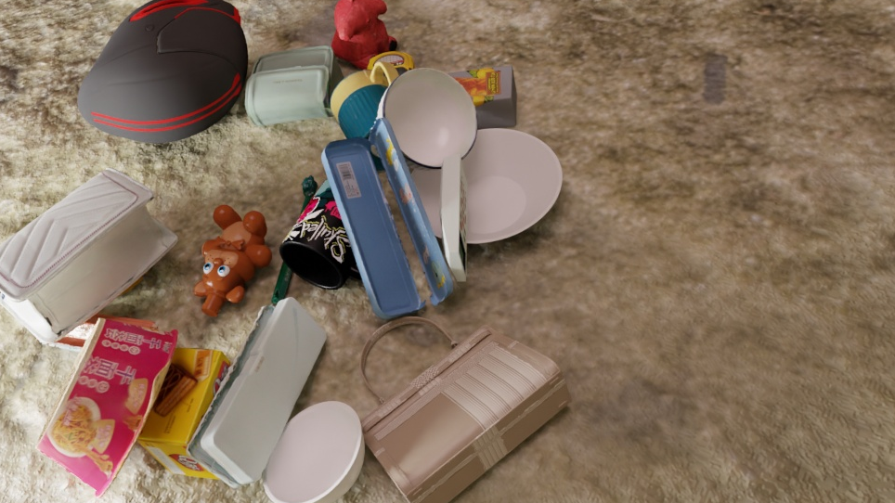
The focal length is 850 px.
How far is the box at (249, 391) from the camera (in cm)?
84.2
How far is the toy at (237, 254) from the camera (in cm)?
99.3
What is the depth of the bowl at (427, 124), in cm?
97.8
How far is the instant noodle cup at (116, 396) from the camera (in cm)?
83.6
